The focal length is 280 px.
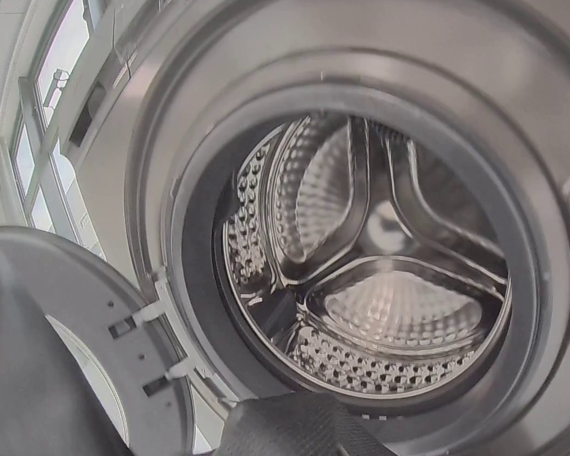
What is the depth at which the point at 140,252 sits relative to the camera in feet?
1.055

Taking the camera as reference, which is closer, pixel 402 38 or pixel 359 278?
pixel 402 38

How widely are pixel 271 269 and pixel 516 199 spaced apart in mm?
512

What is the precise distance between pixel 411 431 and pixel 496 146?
236 millimetres

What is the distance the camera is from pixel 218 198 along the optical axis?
0.951ft

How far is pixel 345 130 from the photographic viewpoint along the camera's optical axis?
471 mm

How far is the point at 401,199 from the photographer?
424mm

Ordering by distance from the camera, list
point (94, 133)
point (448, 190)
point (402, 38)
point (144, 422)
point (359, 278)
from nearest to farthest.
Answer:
1. point (402, 38)
2. point (144, 422)
3. point (94, 133)
4. point (448, 190)
5. point (359, 278)

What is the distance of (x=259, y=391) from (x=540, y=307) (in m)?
0.289

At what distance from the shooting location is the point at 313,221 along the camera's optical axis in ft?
1.751

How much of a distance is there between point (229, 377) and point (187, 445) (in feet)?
0.373

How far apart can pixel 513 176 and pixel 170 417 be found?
389mm

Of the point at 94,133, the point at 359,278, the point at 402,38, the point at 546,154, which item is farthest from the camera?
the point at 359,278

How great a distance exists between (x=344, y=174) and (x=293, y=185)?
108 mm

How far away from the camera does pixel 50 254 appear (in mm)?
264

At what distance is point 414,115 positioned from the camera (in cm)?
14.2

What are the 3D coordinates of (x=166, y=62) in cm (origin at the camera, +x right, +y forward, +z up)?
(-9.9, 22.1, 14.3)

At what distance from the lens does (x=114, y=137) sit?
0.285 metres

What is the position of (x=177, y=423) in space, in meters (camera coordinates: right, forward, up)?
(-0.134, 0.274, -0.226)

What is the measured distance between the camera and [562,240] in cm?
11.2

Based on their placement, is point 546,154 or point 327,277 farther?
point 327,277

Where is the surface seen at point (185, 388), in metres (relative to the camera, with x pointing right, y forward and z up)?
(-0.125, 0.296, -0.189)

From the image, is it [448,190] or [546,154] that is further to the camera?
[448,190]
